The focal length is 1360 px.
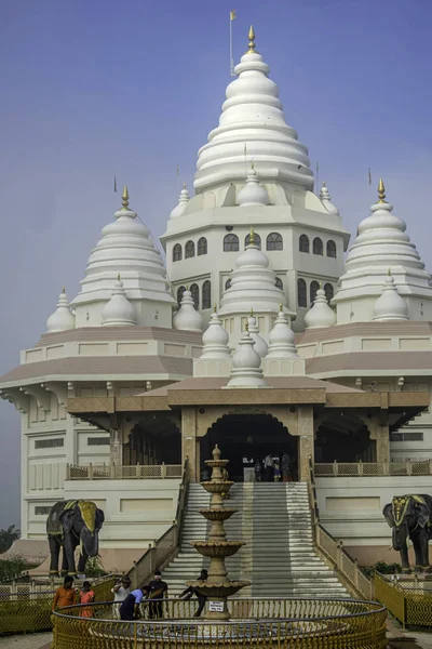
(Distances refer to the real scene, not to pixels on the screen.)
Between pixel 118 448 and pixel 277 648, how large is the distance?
1050 inches

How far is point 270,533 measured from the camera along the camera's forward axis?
126 ft

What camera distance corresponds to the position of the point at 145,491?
43562 mm

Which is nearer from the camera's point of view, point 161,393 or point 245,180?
point 161,393

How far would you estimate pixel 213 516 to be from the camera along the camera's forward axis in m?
24.8

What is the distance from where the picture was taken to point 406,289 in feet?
192

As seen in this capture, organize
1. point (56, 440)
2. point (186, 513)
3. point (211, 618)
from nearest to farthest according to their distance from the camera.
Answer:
point (211, 618) → point (186, 513) → point (56, 440)

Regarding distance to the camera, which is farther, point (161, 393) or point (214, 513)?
point (161, 393)

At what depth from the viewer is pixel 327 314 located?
59250 millimetres

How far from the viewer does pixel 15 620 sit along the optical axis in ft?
95.8

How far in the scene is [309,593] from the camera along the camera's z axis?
33.6 meters

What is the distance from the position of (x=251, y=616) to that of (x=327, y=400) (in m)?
18.7

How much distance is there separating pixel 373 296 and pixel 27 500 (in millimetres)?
17067

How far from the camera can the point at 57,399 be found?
5597cm

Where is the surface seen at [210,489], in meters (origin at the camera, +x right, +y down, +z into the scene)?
(-0.11, 3.06, 25.28)

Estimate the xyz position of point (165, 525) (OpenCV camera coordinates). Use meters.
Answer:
(-1.60, 6.38, 43.41)

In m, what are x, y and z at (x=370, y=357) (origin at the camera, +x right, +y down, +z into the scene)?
(6.11, 1.30, 53.69)

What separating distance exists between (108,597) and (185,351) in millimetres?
27701

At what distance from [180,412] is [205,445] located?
151 inches

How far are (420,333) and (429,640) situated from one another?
28364 millimetres

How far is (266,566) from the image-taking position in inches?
1427

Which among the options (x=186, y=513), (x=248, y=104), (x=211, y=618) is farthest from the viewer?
(x=248, y=104)

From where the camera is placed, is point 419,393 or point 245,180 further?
point 245,180
